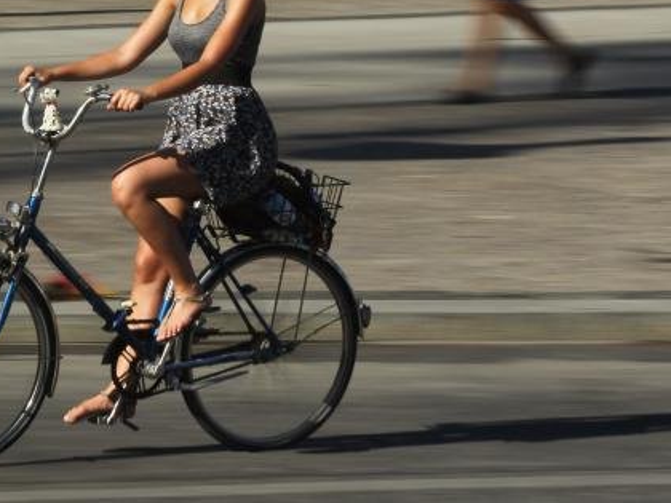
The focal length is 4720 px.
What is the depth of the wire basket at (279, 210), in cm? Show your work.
Opposite edges: (205, 210), (335, 226)
Physical size ≈ 35.1 cm
Size in the image = √((335 − 205)² + (226 − 210)²) = 131 px
Depth = focal length × physical size / size in the image = 4720 × 35.1 / 131 = 1264.7 cm
